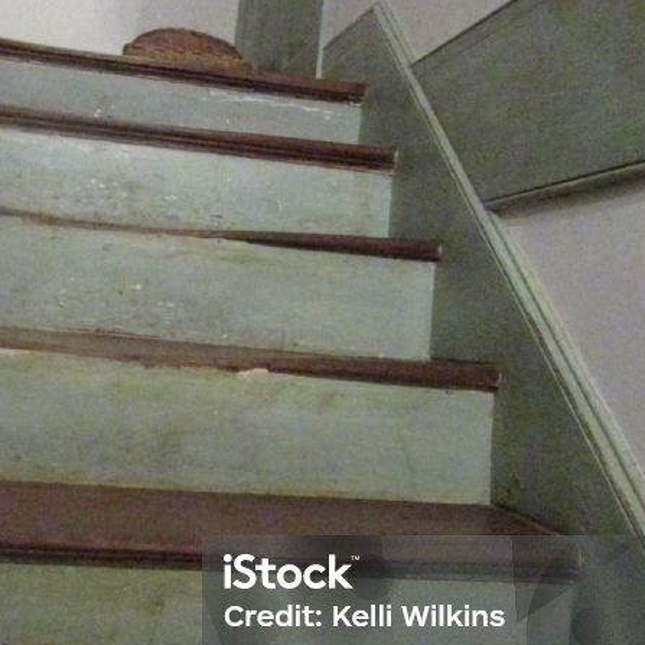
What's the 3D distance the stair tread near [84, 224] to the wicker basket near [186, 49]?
1148 mm
